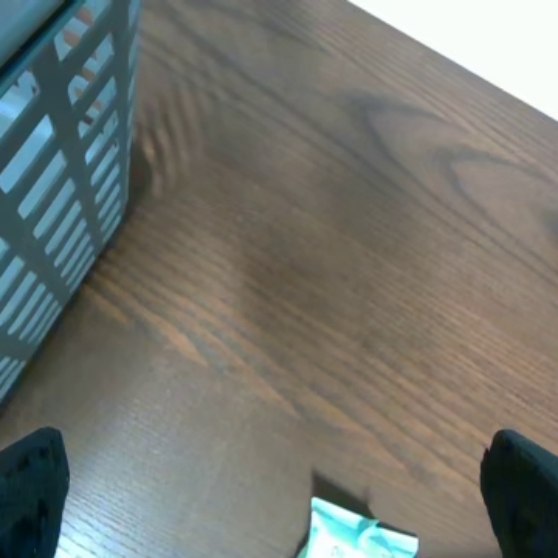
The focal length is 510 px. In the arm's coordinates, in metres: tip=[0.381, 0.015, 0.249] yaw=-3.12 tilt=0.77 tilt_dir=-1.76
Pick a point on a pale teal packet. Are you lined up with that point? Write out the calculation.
Pale teal packet: at (349, 535)
Where the gripper would land, going straight down: (194, 439)
Error right in the picture ≈ 0.098 m
Error up in the picture ≈ -0.056 m
Picture right, in the arm's axes = (cos(yaw), sin(yaw)) = (cos(-3.12), sin(-3.12)) = (-1.000, -0.022)
Picture up, in the arm's axes = (-sin(yaw), cos(yaw)) = (0.022, -1.000)
Move = error right × picture right + error up × picture up = 0.098 × (-1.000, -0.022) + (-0.056) × (0.022, -1.000) = (-0.099, 0.054) m
Goal = tip + move = (0.381, 0.015) + (-0.099, 0.054) = (0.282, 0.069) m
Distance to move = √((-0.099)² + 0.054²) = 0.113 m
Lined up (within 0.02 m)? 0.113 ≥ 0.02, so no
